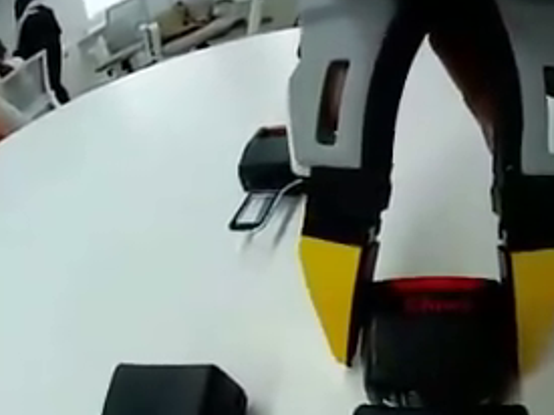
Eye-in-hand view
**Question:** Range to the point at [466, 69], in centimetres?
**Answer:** roughly 14.7 centimetres

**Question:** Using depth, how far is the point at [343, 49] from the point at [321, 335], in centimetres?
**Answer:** roughly 10.7 centimetres

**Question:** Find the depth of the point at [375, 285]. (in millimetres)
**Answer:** roughly 145 millimetres

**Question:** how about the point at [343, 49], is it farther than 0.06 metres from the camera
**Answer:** yes

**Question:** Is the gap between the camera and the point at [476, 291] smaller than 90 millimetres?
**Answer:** no

